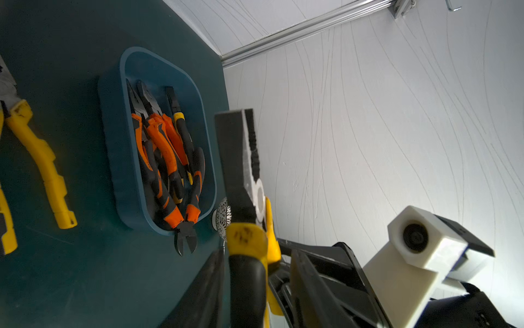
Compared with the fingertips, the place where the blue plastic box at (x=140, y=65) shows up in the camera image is higher.
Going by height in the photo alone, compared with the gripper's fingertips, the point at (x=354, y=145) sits higher.
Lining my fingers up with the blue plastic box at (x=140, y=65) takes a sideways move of 18.0 cm left.
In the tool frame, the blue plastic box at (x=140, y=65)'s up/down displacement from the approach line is 8.0 cm up.
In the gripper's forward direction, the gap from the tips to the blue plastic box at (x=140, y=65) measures 24.7 cm.
